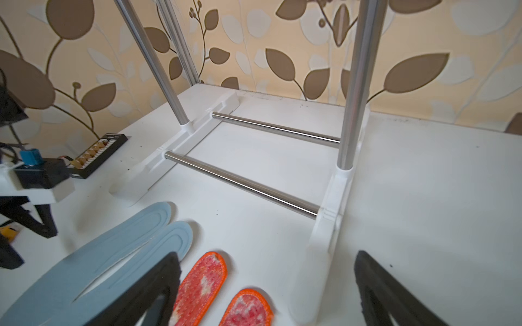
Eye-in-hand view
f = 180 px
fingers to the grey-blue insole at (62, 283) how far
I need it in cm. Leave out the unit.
38.3
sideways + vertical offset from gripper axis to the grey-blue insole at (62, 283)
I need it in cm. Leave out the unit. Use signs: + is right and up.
(-31.2, -19.5)
